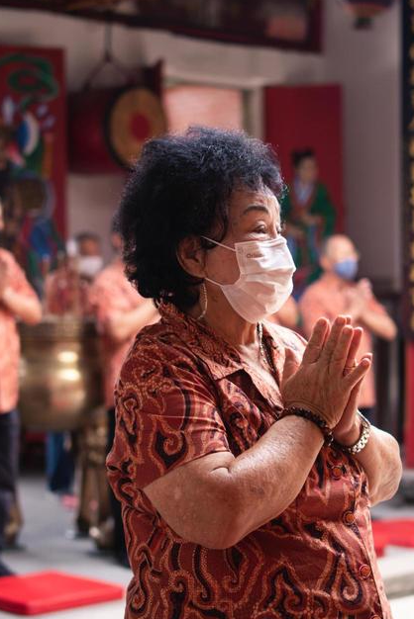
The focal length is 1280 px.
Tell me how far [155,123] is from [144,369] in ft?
21.0

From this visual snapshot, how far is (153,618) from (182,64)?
7.17m

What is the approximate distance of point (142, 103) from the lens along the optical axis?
7735mm

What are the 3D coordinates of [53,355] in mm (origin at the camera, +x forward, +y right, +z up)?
(4938, -590, -178)

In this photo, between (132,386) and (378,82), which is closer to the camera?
(132,386)

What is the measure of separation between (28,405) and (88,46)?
3.62 metres

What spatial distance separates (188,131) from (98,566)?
10.4 feet

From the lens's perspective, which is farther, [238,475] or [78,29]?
[78,29]

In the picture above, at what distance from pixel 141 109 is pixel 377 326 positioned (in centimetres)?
284

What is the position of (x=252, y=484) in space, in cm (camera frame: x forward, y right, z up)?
(141, 5, -19)

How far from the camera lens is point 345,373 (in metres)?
1.50

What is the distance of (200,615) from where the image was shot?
4.80 ft

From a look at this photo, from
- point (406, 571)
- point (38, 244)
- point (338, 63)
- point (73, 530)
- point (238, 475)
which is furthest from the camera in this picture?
point (338, 63)

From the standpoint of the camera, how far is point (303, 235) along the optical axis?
8663 mm

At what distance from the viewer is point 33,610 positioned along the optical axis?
3711 millimetres

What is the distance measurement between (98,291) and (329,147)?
442 centimetres

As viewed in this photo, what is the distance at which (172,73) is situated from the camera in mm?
8294

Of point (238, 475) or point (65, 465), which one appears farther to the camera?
point (65, 465)

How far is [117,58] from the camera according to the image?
26.6ft

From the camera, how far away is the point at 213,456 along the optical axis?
144 cm

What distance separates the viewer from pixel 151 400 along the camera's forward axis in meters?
1.48

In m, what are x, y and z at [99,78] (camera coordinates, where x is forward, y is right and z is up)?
(8.05, -0.68, 1.46)

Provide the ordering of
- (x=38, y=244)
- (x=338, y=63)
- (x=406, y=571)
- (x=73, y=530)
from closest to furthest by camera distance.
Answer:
(x=406, y=571) → (x=73, y=530) → (x=38, y=244) → (x=338, y=63)
